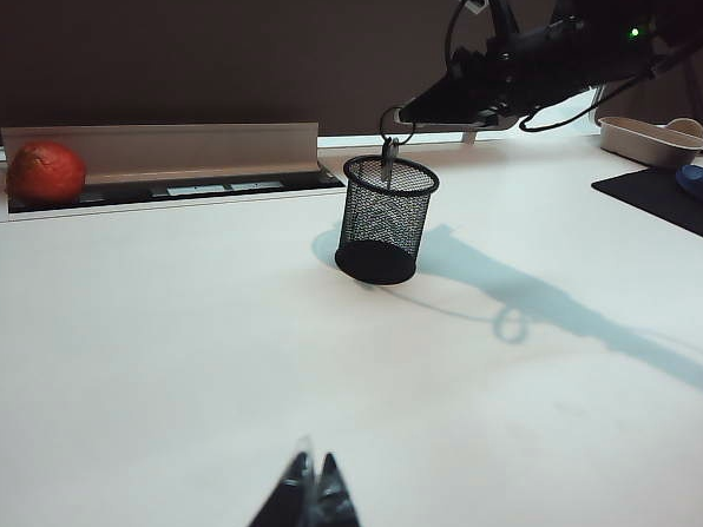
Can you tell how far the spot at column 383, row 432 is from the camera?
35.8 cm

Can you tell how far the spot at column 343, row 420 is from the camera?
36.3 cm

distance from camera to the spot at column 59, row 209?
56.0 cm

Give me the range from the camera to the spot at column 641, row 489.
34.4 cm

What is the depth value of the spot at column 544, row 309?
51.2 cm

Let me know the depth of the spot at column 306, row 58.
71.7 cm

